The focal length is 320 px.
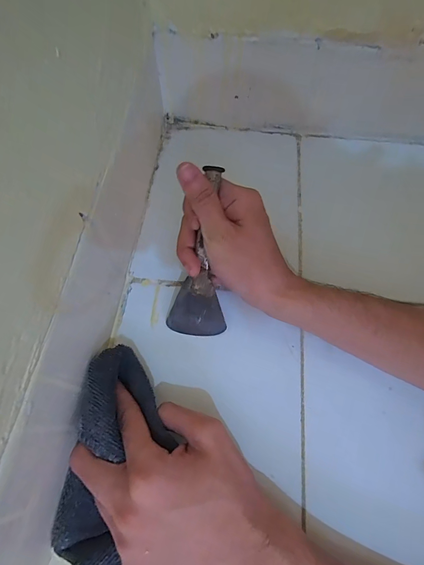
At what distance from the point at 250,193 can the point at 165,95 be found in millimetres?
198

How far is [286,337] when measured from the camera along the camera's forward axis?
11.29 inches

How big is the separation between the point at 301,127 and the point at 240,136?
0.074 m

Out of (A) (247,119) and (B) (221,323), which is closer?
(B) (221,323)

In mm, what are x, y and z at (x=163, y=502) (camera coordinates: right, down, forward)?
(-28, 128, 187)

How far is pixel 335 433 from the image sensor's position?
26.2 centimetres

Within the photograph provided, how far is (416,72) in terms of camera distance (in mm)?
311

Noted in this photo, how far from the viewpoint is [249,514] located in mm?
196

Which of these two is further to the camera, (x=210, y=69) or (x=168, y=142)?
(x=168, y=142)

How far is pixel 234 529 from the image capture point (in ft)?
0.626

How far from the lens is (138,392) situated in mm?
242

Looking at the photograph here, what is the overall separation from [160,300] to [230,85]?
243mm

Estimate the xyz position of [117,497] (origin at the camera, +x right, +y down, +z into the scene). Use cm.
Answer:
(-5.6, 12.8, 19.1)

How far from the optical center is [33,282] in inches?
6.88

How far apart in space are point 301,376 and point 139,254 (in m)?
0.192

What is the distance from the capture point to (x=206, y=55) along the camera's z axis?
0.321 meters

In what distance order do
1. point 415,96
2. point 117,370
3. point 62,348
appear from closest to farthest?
1. point 62,348
2. point 117,370
3. point 415,96

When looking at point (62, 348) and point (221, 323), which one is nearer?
point (62, 348)

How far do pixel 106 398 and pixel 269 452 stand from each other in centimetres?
13.4

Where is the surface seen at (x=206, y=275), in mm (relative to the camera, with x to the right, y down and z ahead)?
(-4, -6, 273)

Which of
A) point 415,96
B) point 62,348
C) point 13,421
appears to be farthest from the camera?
point 415,96

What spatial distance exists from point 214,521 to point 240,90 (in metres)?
0.387

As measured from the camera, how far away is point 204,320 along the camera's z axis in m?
0.284
